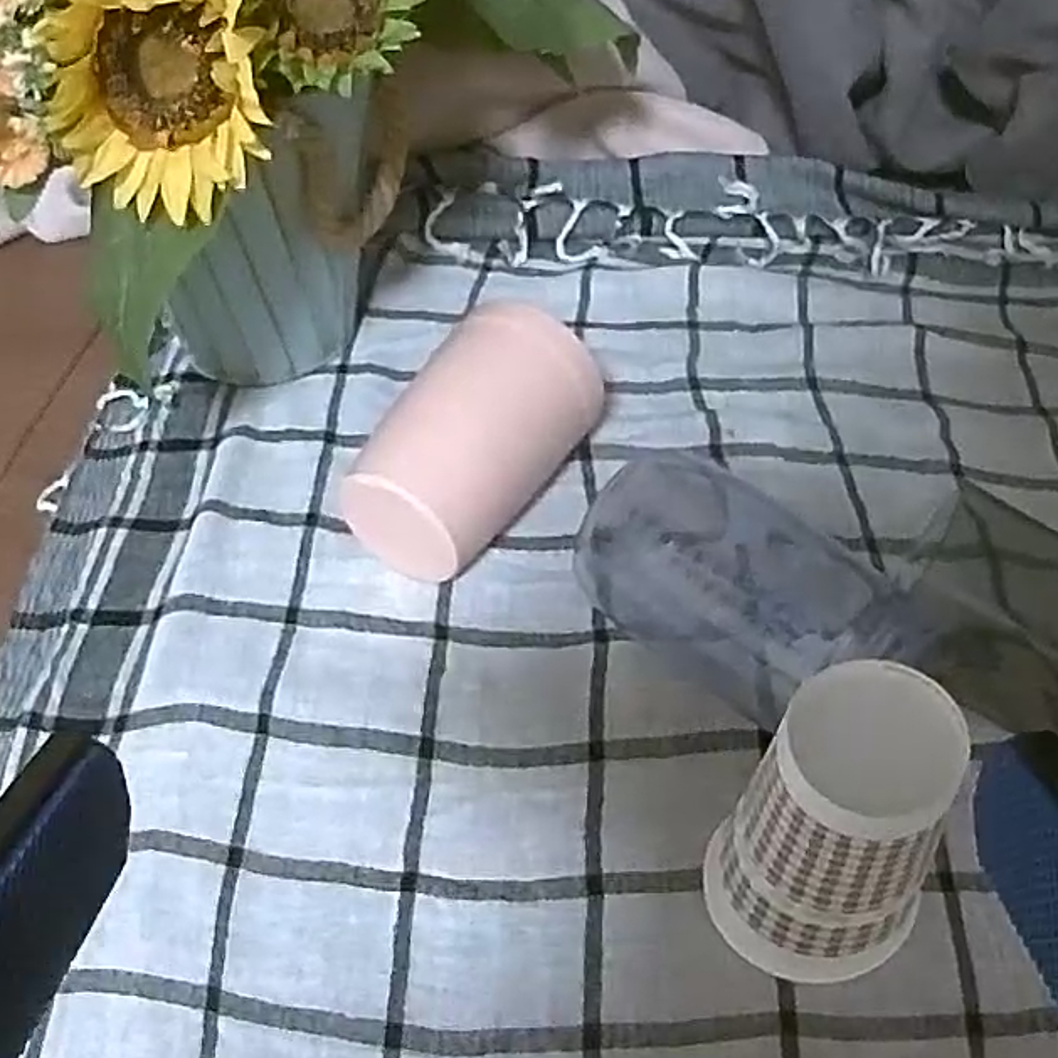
### In photo terms, if a rope tied to the patterned paper cup at pixel (x=818, y=858) is pulled rightwards, does the patterned paper cup at pixel (x=818, y=858) move toward the centre or away from the centre?
away from the centre

### Is the patterned paper cup at pixel (x=818, y=858) lost if only the left half of the frame is kept?
yes

### If someone said the patterned paper cup at pixel (x=818, y=858) is farther from the camera than the pink cup at pixel (x=491, y=417), would they be right or wrong?
wrong

### Which has less clearance from the photo's top edge, the pink cup at pixel (x=491, y=417) or the patterned paper cup at pixel (x=818, y=858)?
the pink cup

